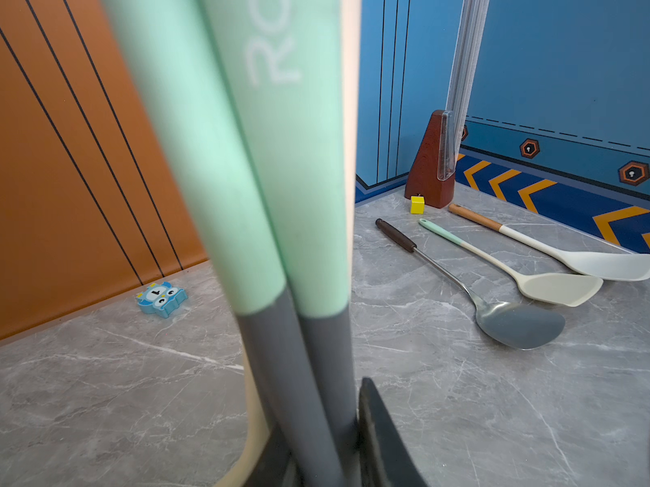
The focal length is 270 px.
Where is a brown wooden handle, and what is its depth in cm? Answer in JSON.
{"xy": [456, 208], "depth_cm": 64.8}
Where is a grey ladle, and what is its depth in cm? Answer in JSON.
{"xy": [521, 325], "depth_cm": 38.3}
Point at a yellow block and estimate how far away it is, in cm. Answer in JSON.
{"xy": [418, 200], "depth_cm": 65.3}
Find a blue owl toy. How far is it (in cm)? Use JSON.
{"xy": [161, 298], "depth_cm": 45.3}
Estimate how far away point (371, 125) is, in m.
0.677
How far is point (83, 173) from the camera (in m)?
0.414
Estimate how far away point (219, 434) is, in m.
0.306
